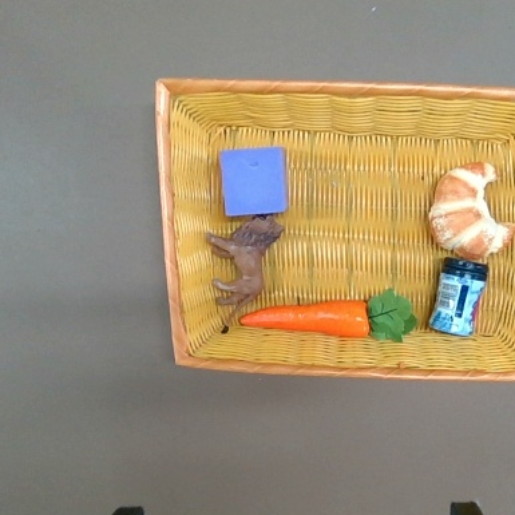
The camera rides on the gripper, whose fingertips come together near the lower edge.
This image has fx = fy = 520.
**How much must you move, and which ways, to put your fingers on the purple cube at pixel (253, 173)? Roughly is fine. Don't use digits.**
left: three inches, up: six inches, forward: fourteen inches

